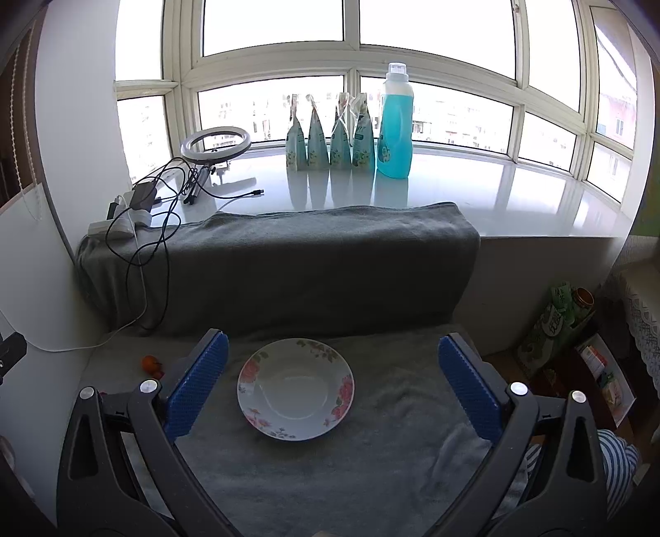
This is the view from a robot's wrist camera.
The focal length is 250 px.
pixel (441, 293) camera depth - 43.1 cm
pixel (249, 421) camera depth - 29.1 cm
pixel (196, 121) camera depth - 86.8 cm
pixel (286, 94) camera depth - 88.6 cm
